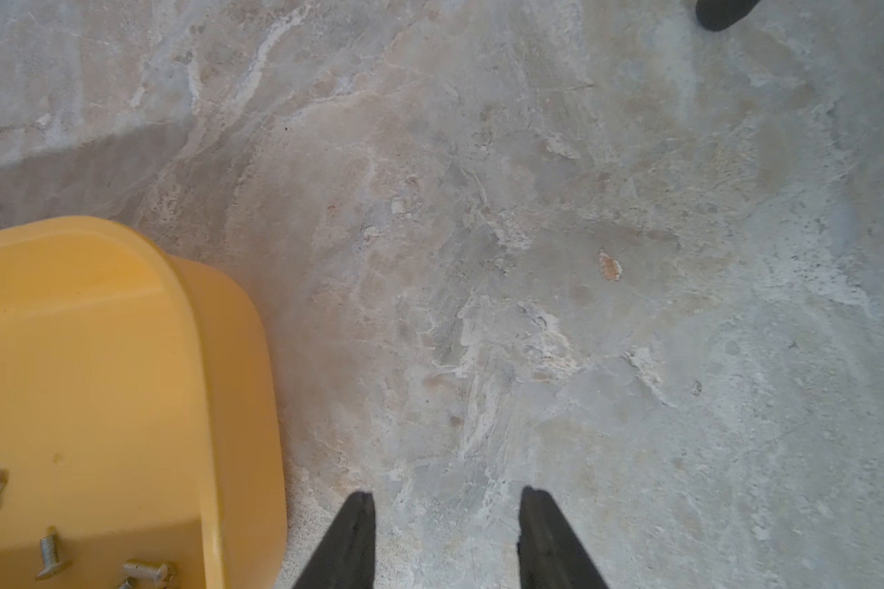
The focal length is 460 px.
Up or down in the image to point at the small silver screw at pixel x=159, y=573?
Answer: Down
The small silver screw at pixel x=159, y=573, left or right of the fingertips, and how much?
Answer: Left by 13 centimetres
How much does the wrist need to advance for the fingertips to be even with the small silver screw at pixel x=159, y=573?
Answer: 6 centimetres
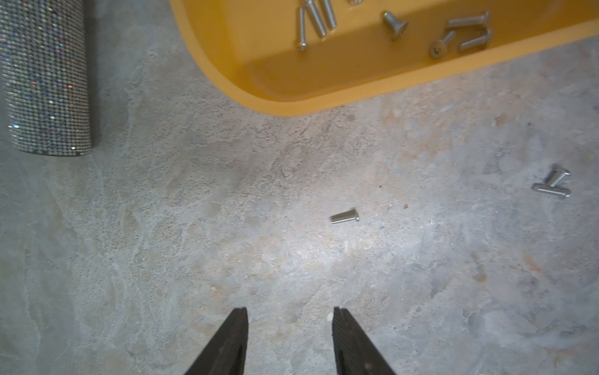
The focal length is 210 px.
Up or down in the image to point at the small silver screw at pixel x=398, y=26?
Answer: Up
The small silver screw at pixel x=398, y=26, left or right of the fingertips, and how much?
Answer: Right by 7 centimetres
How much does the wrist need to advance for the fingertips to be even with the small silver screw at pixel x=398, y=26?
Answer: 11 centimetres
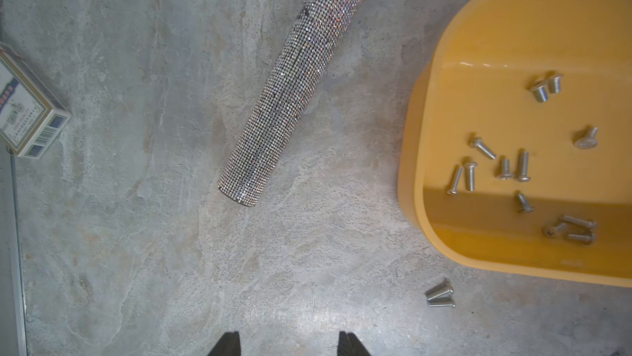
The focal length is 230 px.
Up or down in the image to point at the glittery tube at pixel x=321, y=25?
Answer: Up
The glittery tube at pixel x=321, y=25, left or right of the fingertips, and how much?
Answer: Right by 2 centimetres
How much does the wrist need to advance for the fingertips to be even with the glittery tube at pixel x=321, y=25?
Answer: 14 centimetres
